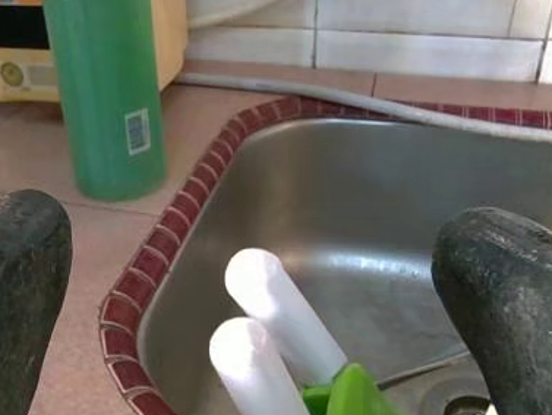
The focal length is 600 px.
The depth at the surface at (x=218, y=228) is 40.2 cm.
Between the surface at (x=478, y=132) and the surface at (x=154, y=189), the lens is nearest to the surface at (x=154, y=189).
Looking at the surface at (x=196, y=228) and the surface at (x=498, y=38), what sits nearer the lens is the surface at (x=196, y=228).
The direct distance between the surface at (x=107, y=230) and the surface at (x=498, y=38) works out to 37.2 cm.
Relative to the camera, the surface at (x=318, y=277) sits at a depth of 52.6 cm.
The image puts the surface at (x=107, y=230) at a depth of 33.5 cm.
